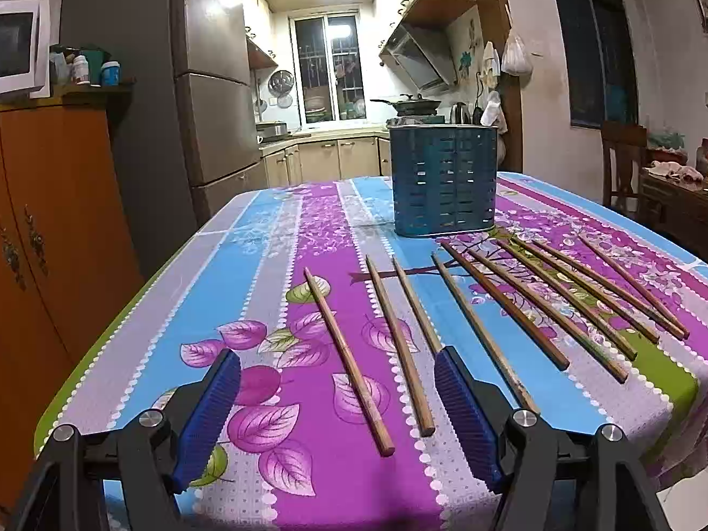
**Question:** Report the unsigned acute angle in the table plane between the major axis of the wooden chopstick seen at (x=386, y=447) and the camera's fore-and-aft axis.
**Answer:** 16°

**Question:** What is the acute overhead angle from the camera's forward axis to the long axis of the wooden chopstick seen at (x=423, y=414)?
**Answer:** 4°

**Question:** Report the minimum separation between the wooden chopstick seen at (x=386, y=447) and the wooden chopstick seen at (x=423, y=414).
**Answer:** 0.018 m

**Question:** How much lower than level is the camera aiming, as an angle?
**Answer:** 25°

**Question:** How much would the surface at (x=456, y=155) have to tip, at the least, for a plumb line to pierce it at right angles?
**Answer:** 89°

